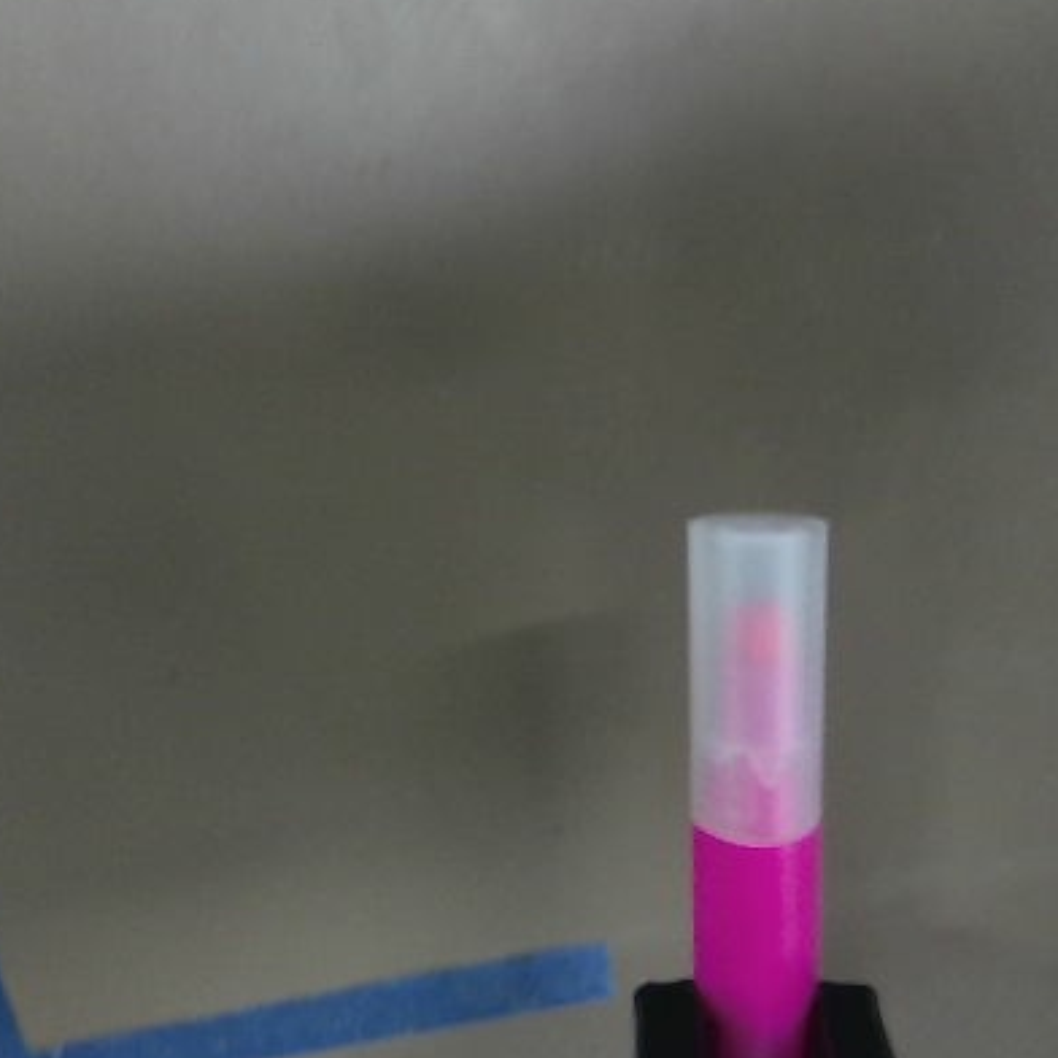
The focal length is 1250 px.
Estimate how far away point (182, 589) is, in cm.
18.9
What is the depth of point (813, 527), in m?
0.15
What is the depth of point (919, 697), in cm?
18.5
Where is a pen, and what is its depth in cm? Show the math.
Position in the image: (754, 565)
Endpoints: (694, 885), (819, 885)
Size in pixels = 819 - 694 = 125 px
Physical size ≈ 1.4 cm
Depth = focal length × physical size / size in pixels = 1250 × 1.4 / 125 = 14.0 cm
